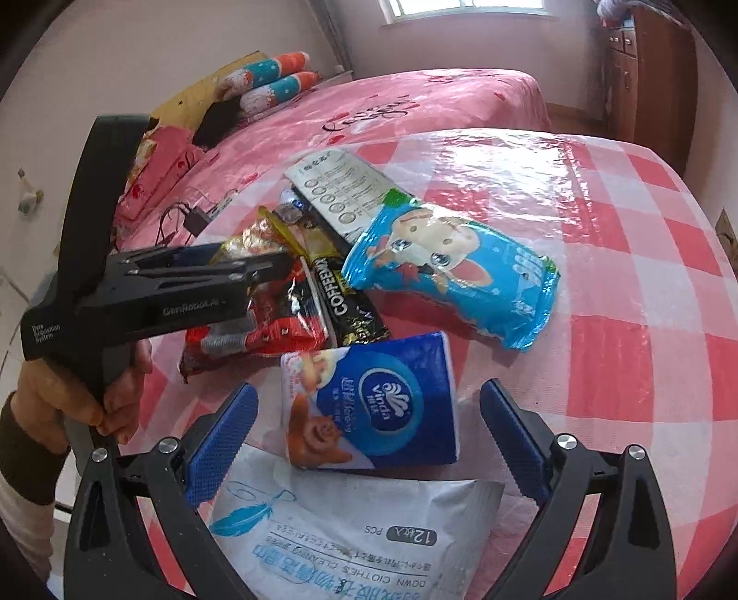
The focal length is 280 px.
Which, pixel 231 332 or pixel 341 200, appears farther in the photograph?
pixel 341 200

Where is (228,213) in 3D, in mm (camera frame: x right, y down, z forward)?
(-194, -125, 336)

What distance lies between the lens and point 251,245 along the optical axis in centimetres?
19.5

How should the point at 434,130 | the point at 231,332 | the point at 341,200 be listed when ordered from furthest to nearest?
the point at 434,130 → the point at 341,200 → the point at 231,332

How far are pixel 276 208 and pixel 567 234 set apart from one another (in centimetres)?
25.1

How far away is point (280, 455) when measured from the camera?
0.443 ft

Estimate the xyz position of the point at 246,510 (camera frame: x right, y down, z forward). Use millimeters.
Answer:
(-59, 95, 97)

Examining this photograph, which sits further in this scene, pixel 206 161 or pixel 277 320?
pixel 206 161

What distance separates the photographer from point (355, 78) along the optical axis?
2171mm

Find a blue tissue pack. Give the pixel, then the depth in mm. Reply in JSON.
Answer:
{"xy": [383, 406], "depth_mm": 104}

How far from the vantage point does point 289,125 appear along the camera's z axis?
986 millimetres

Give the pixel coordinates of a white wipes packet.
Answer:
[351,536]

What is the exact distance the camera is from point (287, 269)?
0.182 m

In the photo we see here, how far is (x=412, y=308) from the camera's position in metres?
0.166

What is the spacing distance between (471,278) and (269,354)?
0.128 meters

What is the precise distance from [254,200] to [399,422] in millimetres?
345

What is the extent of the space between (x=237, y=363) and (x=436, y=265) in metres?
0.149

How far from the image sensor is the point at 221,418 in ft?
0.272

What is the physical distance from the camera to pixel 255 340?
164 mm
